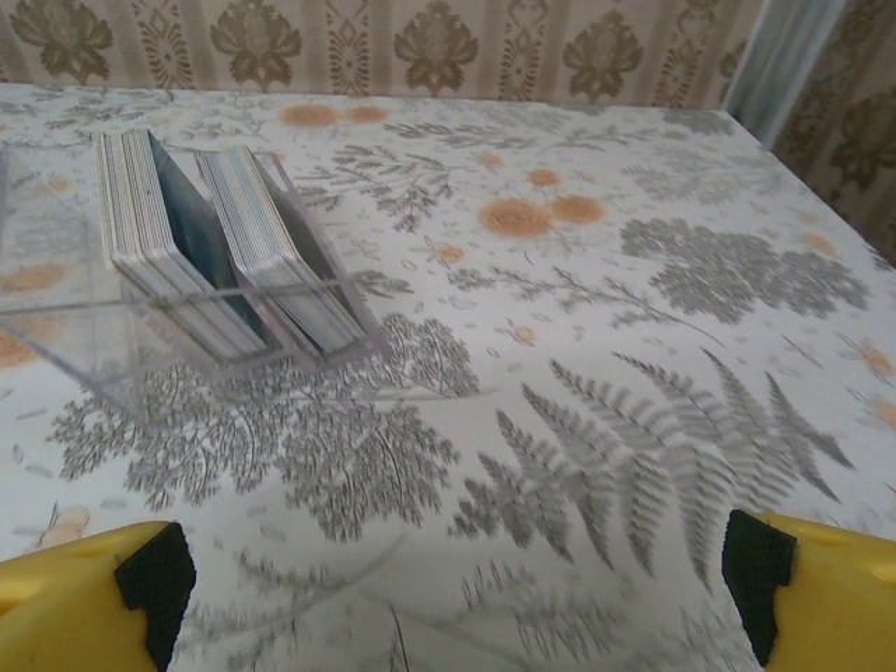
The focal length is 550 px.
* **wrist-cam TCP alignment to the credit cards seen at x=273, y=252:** 2.3 inches left; 0.8 inches up
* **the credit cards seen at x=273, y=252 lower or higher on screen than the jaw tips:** higher
